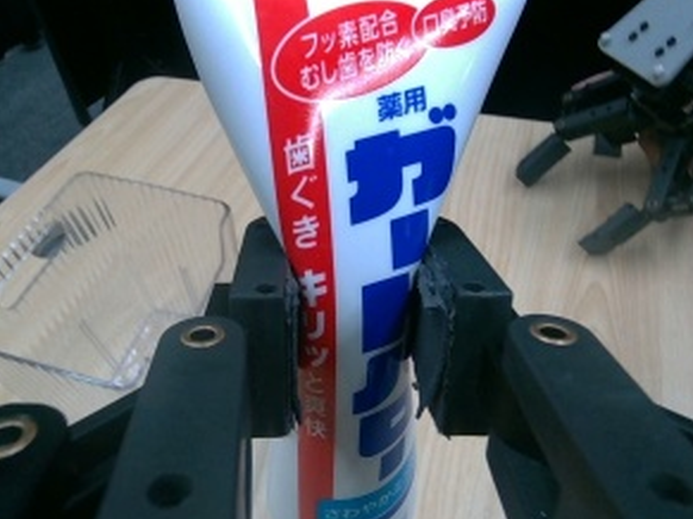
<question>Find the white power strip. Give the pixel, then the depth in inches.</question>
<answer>Can't see any white power strip.</answer>
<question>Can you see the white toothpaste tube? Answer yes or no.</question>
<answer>Yes.</answer>
